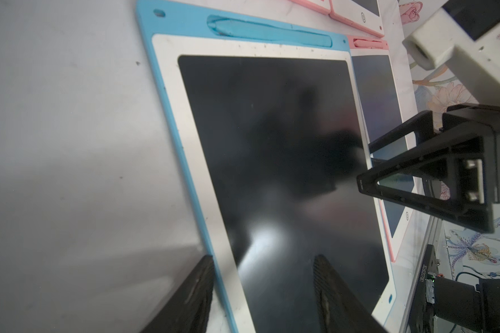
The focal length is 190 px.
Tell me how far the end effector's fingertips are from the pink-edged tablet @ <354, 9>. Give it in inches. Answer: Approx. 11.9 inches
